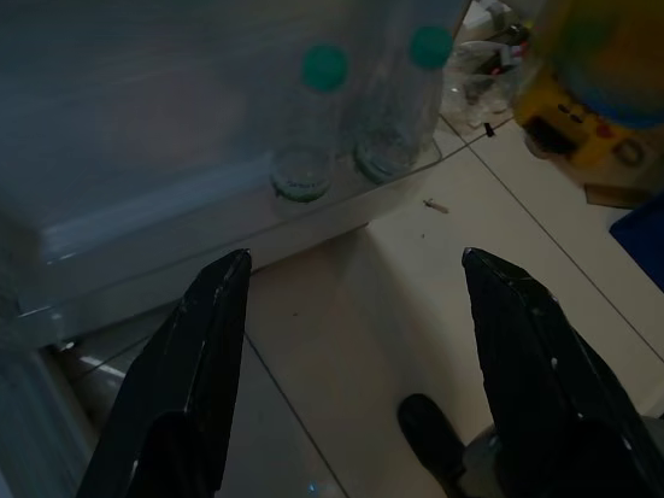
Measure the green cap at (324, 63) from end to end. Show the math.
Actual span ≈ 2.8 cm
Opposite edges: (324, 45), (324, 91)
Span in pixels = 91 - 45 = 46 px
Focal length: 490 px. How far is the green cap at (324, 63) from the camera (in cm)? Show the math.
Distance from the camera = focal length · actual span / span in pixels = 490 · 2.8 / 46 = 29.8 cm
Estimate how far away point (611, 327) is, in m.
0.803
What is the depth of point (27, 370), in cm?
52.8
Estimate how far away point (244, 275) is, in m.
0.102
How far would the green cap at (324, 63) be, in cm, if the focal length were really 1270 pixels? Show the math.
Distance from the camera = focal length · actual span / span in pixels = 1270 · 2.8 / 46 = 77.3 cm
